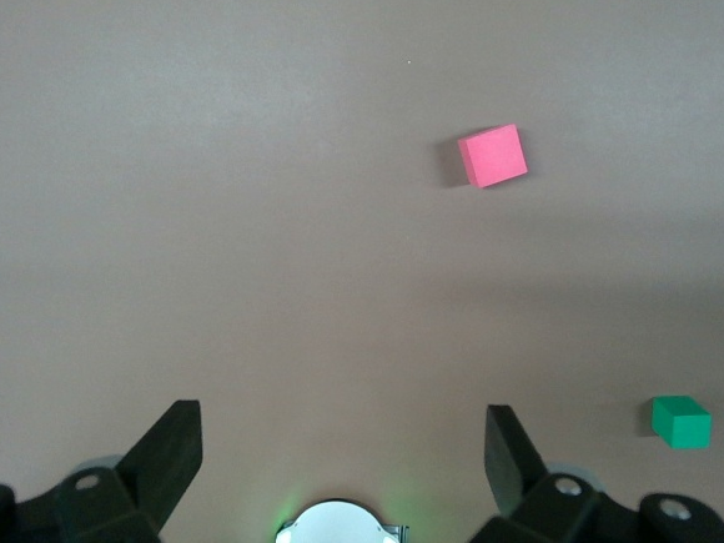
Query: How wide does the hand have to open to take the pink cube at pixel x=491, y=152, in cm? Answer in a sentence.
Result: Side to side, the width of the pink cube at pixel x=491, y=152 is about 6.5 cm.
Query: The pink cube at pixel x=491, y=152 — depth, in cm? Answer in a sentence.
Result: The distance from the camera to the pink cube at pixel x=491, y=152 is 56.2 cm.
